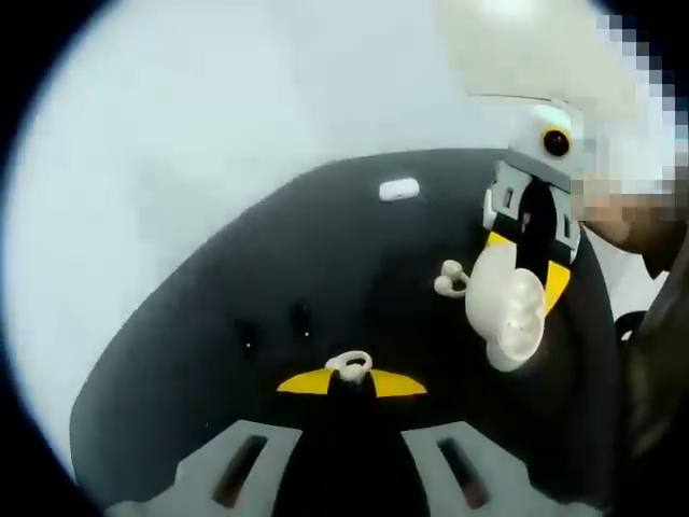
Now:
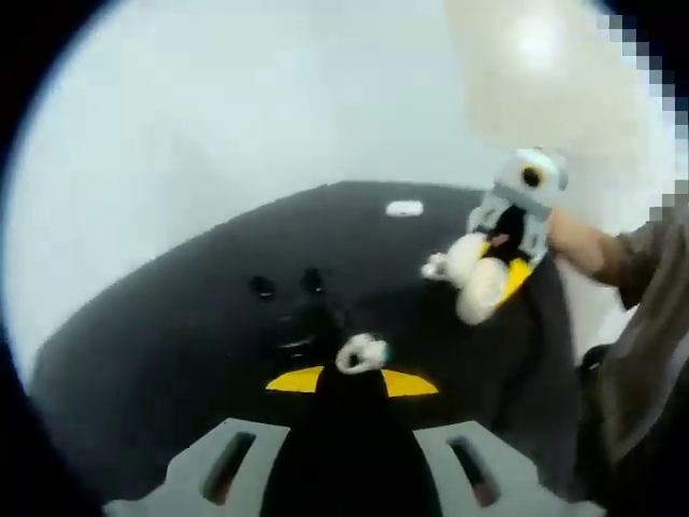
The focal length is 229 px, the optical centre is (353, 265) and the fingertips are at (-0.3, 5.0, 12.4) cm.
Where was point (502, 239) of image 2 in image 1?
[525, 223]
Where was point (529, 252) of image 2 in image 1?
[565, 242]
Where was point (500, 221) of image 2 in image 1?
[522, 203]
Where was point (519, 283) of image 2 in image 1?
[561, 290]
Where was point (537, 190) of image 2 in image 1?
[564, 159]
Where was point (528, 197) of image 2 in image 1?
[553, 169]
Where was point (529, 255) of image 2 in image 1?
[566, 246]
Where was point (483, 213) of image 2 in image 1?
[501, 194]
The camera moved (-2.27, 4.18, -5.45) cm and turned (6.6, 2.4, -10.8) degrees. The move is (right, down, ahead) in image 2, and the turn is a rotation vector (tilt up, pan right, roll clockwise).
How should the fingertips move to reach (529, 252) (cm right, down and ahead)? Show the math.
Match in image 1: (565, 242)
Lens distortion: too large to triangulate
Estimated depth ≈ 17.5 cm
Right of the camera ≈ 17.3 cm
Down from the camera ≈ -1.3 cm
From the fingertips = (right, down, depth) - fingertips = (17.3, -1.3, 17.5) - (-0.3, 5.0, 12.4) = (17.6, -6.3, 5.1) cm
Is that point where the fingertips would close? no
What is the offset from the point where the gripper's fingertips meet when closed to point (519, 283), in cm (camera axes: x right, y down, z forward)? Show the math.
Match in image 1: (561, 290)
Lens distortion: too large to triangulate
Estimated depth ≈ 15.8 cm
Right of the camera ≈ 14.3 cm
Down from the camera ≈ 1.6 cm
From the fingertips = (right, down, depth) - fingertips = (14.3, 1.6, 15.8) - (-0.3, 5.0, 12.4) = (14.6, -3.4, 3.4) cm
Is that point where the fingertips would close? no
